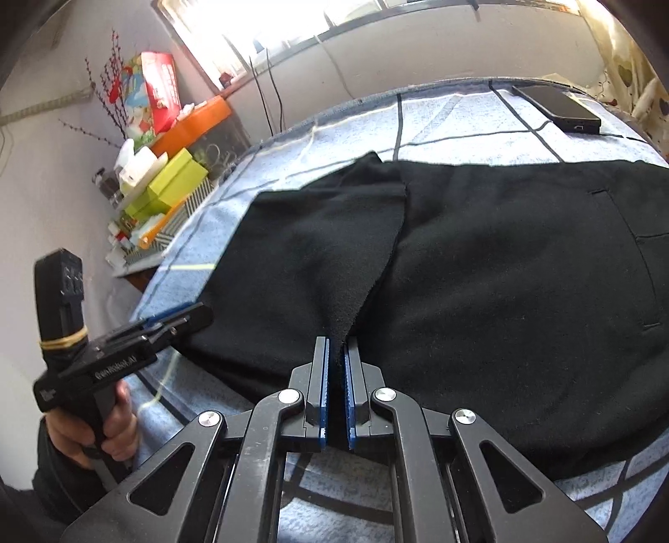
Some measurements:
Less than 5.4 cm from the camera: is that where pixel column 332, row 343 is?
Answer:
no
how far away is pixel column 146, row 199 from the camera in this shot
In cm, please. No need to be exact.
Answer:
49 cm.
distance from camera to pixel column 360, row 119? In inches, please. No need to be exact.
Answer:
Its depth is about 14 in.
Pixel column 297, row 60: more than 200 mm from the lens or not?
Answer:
yes
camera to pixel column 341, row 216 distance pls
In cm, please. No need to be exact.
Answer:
20 cm or so.
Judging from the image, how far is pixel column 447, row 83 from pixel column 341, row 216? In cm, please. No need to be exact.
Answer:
roughly 34 cm
